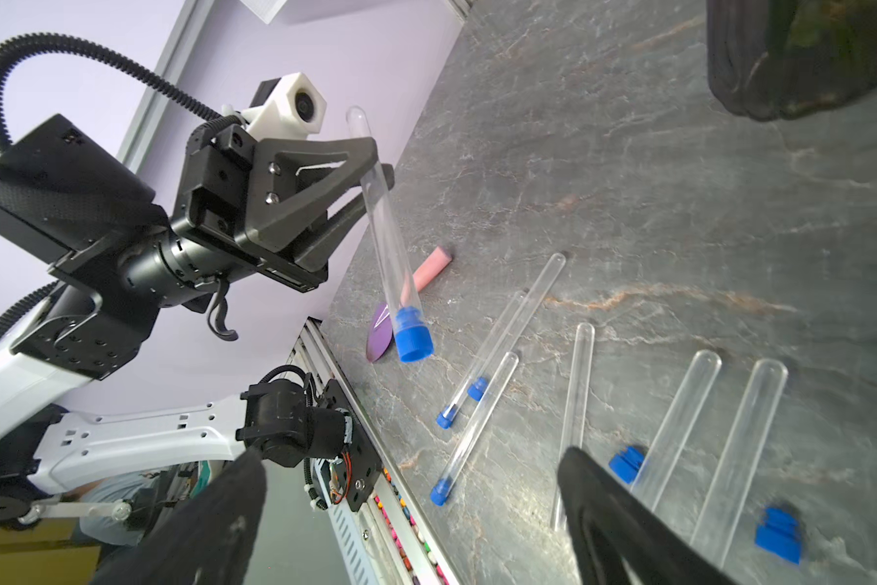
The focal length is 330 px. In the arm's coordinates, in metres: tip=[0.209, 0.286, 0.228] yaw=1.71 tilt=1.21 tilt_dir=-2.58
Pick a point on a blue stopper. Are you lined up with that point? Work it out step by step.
Blue stopper: pixel (777, 530)
Going straight down, the gripper lands at: (652, 490)
Gap right in the picture ≈ 0.053 m
Gap up in the picture ≈ -0.018 m
Picture right, in the arm's axes = (cos(yaw), sin(yaw)) = (cos(1.71), sin(1.71)) = (-0.139, 0.990)
Picture up, in the arm's axes = (-sin(yaw), cos(yaw)) = (-0.990, -0.139)
Move = gap right · picture right + gap up · picture up = 0.053 · (-0.139, 0.990) + (-0.018) · (-0.990, -0.139) = (0.010, 0.055) m
Goal = tip + move = (0.209, 0.286) + (0.010, 0.055) = (0.219, 0.341) m
Distance to move = √(0.010² + 0.055²) = 0.056 m
Lined up (within 0.02 m)? 0.056 ≥ 0.02, so no
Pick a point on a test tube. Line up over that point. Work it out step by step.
Test tube: pixel (510, 361)
Going straight down, the gripper lands at: (652, 490)
Gap right in the picture ≈ -0.086 m
Gap up in the picture ≈ 0.105 m
Picture right, in the arm's axes = (cos(yaw), sin(yaw)) = (cos(1.71), sin(1.71)) = (-0.139, 0.990)
Picture up, in the arm's axes = (-sin(yaw), cos(yaw)) = (-0.990, -0.139)
Move = gap right · picture right + gap up · picture up = -0.086 · (-0.139, 0.990) + 0.105 · (-0.990, -0.139) = (-0.092, -0.100) m
Goal = tip + move = (0.209, 0.286) + (-0.092, -0.100) = (0.117, 0.186) m
Distance to move = √((-0.092)² + (-0.100)²) = 0.136 m
Already lined up (within 0.02 m)? 0.136 ≥ 0.02, so no
